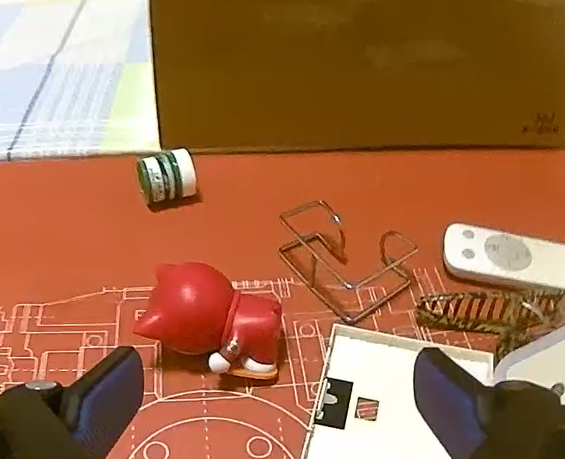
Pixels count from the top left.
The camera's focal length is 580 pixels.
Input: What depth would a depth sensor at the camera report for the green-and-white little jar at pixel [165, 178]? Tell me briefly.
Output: 35.9cm.
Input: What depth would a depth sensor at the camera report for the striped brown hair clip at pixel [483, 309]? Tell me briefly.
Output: 32.0cm.
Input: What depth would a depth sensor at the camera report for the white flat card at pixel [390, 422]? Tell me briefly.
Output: 26.6cm.
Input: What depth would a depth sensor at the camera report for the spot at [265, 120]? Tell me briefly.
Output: 40.3cm.
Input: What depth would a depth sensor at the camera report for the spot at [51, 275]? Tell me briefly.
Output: 32.3cm.
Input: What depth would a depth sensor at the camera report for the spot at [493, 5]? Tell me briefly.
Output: 35.1cm.
